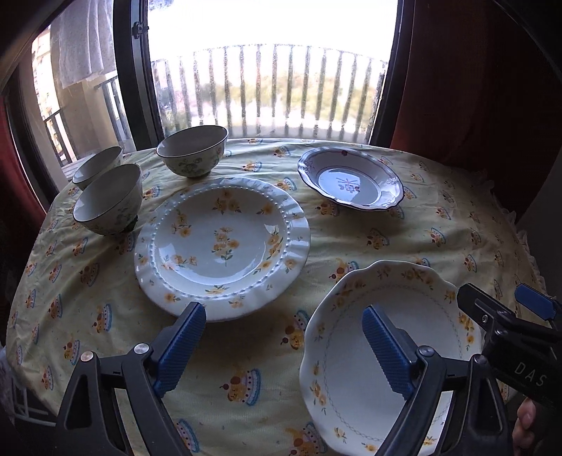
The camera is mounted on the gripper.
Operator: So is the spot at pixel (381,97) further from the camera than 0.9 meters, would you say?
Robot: No
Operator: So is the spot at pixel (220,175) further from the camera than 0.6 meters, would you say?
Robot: No
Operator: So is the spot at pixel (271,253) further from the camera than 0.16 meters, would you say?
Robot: Yes
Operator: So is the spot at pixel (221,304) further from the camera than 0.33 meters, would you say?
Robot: No
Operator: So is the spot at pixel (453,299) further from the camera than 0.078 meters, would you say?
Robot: Yes
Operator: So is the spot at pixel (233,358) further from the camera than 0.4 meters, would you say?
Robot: No
